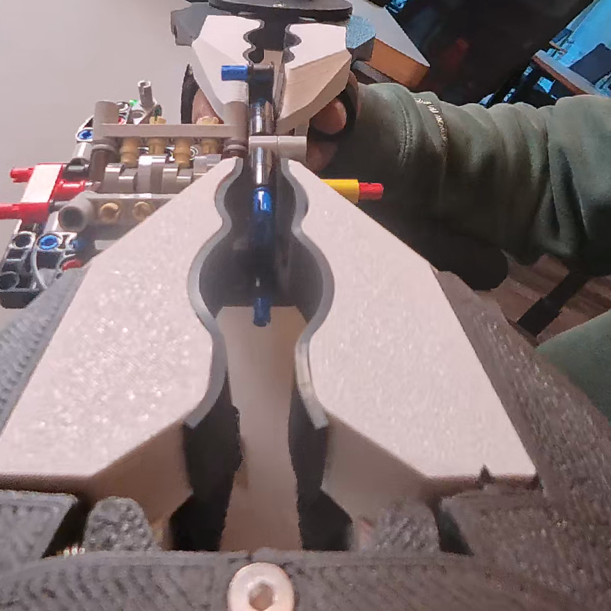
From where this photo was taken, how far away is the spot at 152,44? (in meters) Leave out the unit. 0.445
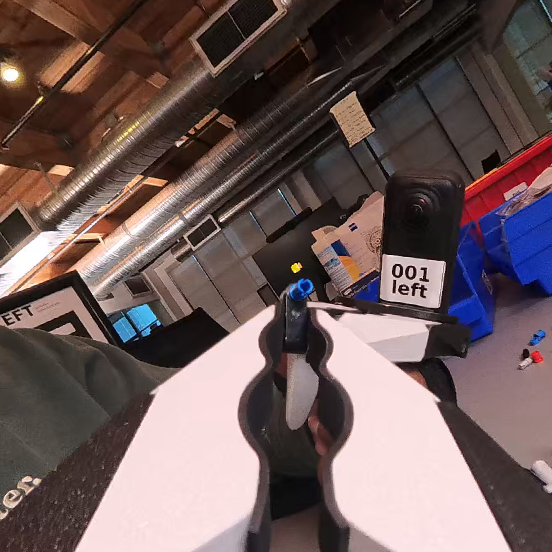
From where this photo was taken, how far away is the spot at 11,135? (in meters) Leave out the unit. 3.672
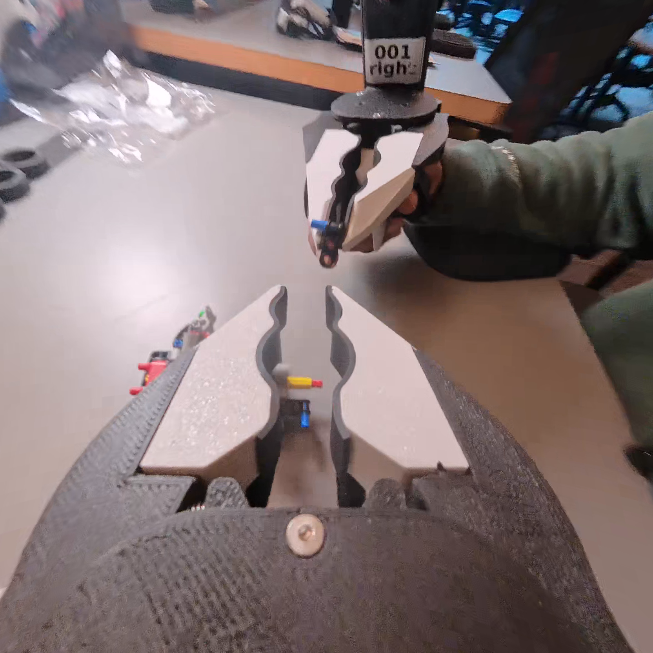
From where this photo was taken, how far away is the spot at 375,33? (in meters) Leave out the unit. 0.201
